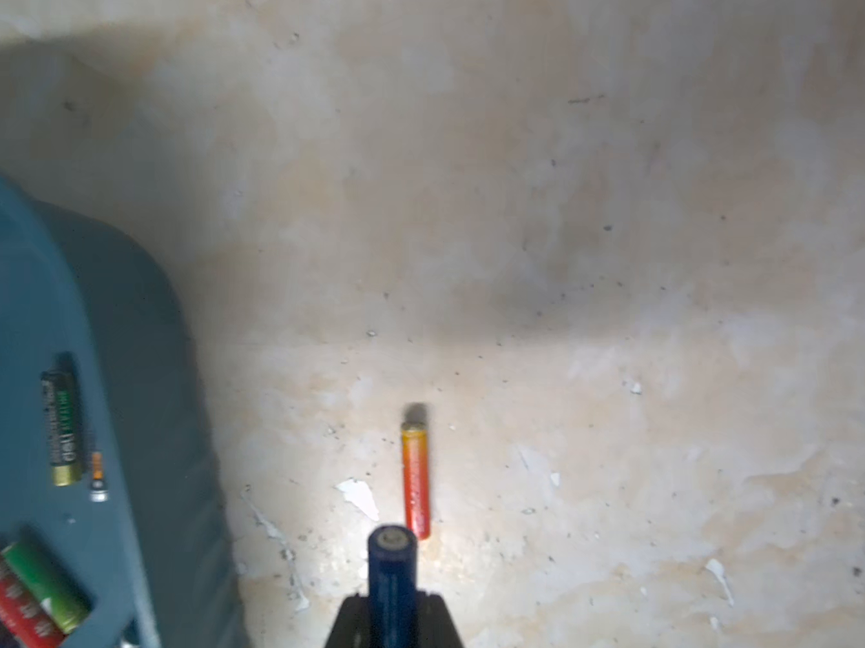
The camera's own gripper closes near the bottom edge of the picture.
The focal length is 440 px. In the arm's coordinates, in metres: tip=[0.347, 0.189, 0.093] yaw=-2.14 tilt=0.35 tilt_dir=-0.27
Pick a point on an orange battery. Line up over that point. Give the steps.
Orange battery: at (416, 479)
Going straight down, the gripper lands at: (374, 623)
Offset right in the image ≈ 0.008 m
Offset up in the image ≈ 0.005 m
Image right, in the arm's axes = (cos(yaw), sin(yaw)) = (cos(-2.14), sin(-2.14)) = (-0.539, -0.842)
Image up, in the arm's axes = (-sin(yaw), cos(yaw)) = (0.842, -0.539)
Move = offset right · image right + offset up · image up = 0.008 · (-0.539, -0.842) + 0.005 · (0.842, -0.539) = (0.000, -0.009) m
New position = tip + move = (0.347, 0.189) + (0.000, -0.009) = (0.347, 0.180) m
Length of the move = √(0.000² + (-0.009)²) = 0.009 m
Lined up before the move (within 0.02 m)? 0.009 < 0.02, so yes
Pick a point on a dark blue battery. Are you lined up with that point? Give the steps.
Dark blue battery: at (391, 578)
Going straight down, the gripper lands at: (374, 623)
Offset right in the image ≈ 0.004 m
Offset up in the image ≈ 0.018 m
Image right, in the arm's axes = (cos(yaw), sin(yaw)) = (cos(-2.14), sin(-2.14)) = (-0.539, -0.842)
Image up, in the arm's axes = (-sin(yaw), cos(yaw)) = (0.842, -0.539)
Move = offset right · image right + offset up · image up = 0.004 · (-0.539, -0.842) + 0.018 · (0.842, -0.539) = (0.013, -0.013) m
New position = tip + move = (0.347, 0.189) + (0.013, -0.013) = (0.360, 0.176) m
Length of the move = √(0.013² + (-0.013)²) = 0.018 m
Lined up (within 0.02 m)? 0.018 < 0.02, so yes
